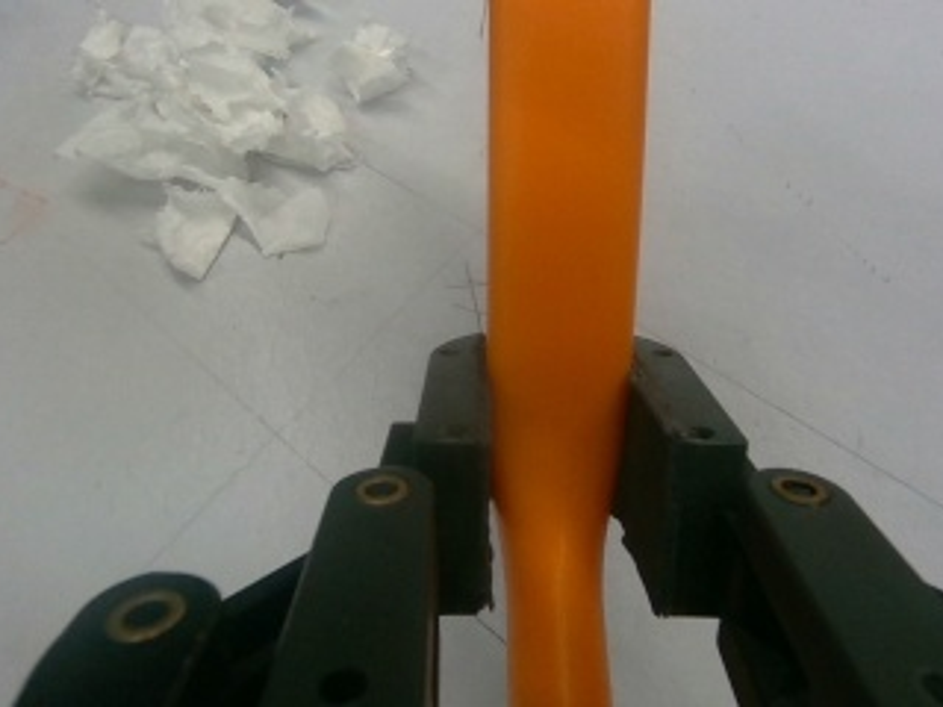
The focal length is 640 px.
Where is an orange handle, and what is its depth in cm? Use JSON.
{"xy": [567, 42], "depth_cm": 8.1}
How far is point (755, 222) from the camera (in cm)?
20.5
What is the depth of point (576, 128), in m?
0.083
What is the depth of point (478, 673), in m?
0.149
